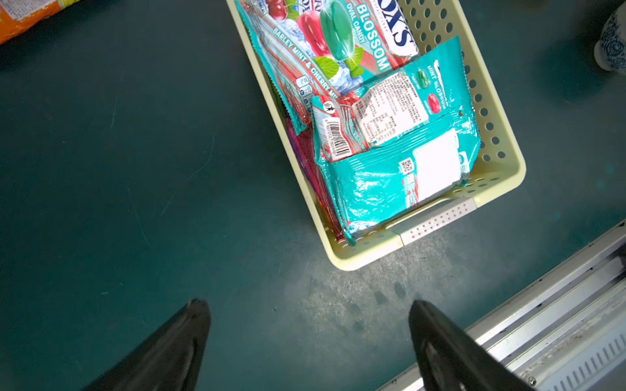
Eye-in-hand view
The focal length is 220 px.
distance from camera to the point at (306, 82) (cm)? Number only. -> 21.0
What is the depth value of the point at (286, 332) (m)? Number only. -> 0.255
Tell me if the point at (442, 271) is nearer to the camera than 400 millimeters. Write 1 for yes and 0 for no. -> 1
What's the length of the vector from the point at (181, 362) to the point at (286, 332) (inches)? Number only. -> 7.8
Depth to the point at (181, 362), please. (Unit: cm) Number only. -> 8.2
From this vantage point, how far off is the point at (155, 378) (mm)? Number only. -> 68
